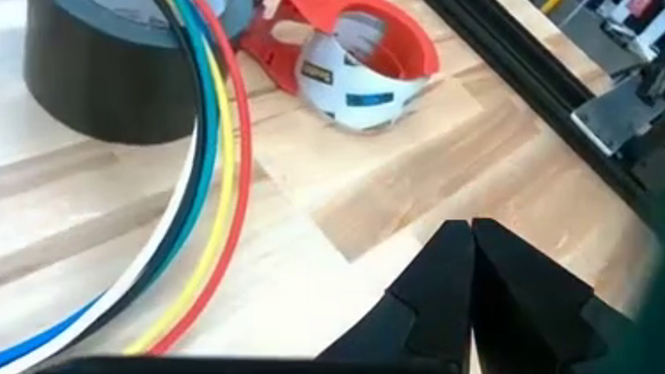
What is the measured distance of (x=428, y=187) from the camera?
393mm

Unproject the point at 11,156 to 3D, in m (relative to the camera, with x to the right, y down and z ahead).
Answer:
(-0.152, -0.015, 0.292)

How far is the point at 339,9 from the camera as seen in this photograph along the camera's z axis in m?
0.37

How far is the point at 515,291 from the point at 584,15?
10.575ft

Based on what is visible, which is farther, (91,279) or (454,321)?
(91,279)

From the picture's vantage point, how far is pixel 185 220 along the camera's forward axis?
10.47 inches

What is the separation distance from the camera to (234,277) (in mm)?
299

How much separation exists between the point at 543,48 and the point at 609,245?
0.709 feet

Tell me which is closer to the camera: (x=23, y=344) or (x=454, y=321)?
(x=454, y=321)

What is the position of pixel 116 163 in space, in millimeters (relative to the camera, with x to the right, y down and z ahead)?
(-111, -12, 311)

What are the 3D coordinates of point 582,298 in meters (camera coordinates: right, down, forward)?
(0.031, 0.014, 0.069)

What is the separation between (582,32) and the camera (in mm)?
2719

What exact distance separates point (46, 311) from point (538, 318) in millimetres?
241

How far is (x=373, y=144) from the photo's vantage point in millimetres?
395

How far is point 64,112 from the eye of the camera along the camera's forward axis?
0.31m

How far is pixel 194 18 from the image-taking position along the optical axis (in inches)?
10.59

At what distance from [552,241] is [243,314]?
237mm

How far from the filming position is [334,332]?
30.1cm

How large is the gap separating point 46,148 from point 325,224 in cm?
14.8

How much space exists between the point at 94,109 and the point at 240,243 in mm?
99

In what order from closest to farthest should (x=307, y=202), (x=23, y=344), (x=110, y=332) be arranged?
(x=23, y=344) < (x=110, y=332) < (x=307, y=202)

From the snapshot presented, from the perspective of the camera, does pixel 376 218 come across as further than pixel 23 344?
Yes

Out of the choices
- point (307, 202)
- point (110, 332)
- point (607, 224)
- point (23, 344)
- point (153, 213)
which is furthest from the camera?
point (607, 224)
